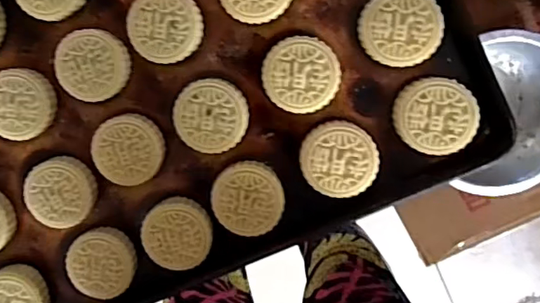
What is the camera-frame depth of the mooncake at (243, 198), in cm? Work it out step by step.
Edge pixels: (247, 160), (247, 237)
Physical size parallel to the image plane ≈ 7.6 cm
Size in the image = 237 − 160 = 77 px
Focal length ≈ 510 px
Depth = focal length × physical size ÷ size in the image = 510 × 7.6 ÷ 77 = 50.3 cm
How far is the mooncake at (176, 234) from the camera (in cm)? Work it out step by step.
Edge pixels: (176, 196), (176, 271)
Physical size parallel to the image plane ≈ 7.6 cm
Size in the image = 271 − 196 = 75 px
Depth = focal length × physical size ÷ size in the image = 510 × 7.6 ÷ 75 = 51.7 cm
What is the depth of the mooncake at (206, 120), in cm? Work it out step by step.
Edge pixels: (171, 116), (250, 116)
Physical size parallel to the image plane ≈ 7.7 cm
Size in the image = 250 − 171 = 79 px
Depth = focal length × physical size ÷ size in the image = 510 × 7.7 ÷ 79 = 49.7 cm
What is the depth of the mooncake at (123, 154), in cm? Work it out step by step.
Edge pixels: (90, 150), (165, 150)
Physical size parallel to the image plane ≈ 7.6 cm
Size in the image = 165 − 90 = 75 px
Depth = focal length × physical size ÷ size in the image = 510 × 7.6 ÷ 75 = 51.7 cm
